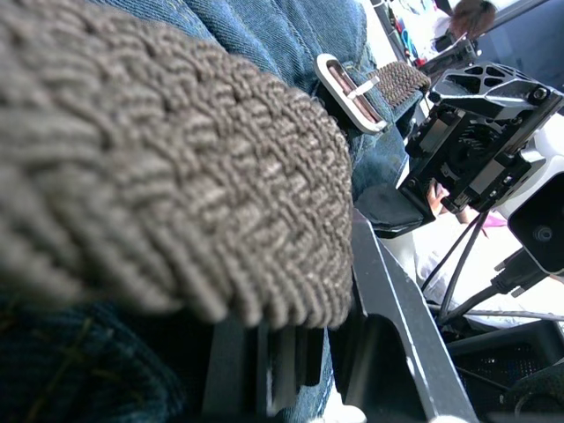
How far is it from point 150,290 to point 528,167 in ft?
0.553

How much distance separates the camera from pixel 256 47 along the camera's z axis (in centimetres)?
13.8

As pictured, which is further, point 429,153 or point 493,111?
point 429,153

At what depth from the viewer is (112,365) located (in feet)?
0.197

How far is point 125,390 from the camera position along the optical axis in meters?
0.061

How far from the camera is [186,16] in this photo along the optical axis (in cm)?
11.0

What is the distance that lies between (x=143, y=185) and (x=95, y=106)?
1.1 cm

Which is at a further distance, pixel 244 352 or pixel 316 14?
pixel 316 14

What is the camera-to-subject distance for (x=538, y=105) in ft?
0.471

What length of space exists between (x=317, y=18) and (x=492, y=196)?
0.133m

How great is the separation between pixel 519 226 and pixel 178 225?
181 mm

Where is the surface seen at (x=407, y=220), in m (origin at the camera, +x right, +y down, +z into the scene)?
(0.064, 0.005, 0.176)

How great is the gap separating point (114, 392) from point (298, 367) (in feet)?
0.110

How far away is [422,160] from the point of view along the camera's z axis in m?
0.181

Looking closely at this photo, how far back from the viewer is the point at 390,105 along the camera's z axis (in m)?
0.193

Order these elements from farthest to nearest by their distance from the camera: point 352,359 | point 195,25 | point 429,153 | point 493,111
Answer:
point 429,153
point 493,111
point 195,25
point 352,359

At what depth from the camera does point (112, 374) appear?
6.0 centimetres

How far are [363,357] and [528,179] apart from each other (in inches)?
5.59

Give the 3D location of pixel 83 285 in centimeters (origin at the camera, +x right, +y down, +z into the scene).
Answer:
(-2.4, 0.9, 4.1)

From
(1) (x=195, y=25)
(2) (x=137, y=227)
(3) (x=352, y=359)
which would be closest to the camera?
(2) (x=137, y=227)

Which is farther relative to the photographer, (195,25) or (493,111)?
(493,111)

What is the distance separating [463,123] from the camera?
0.528ft

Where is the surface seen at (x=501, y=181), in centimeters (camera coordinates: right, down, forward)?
(10.2, -1.3, 15.9)
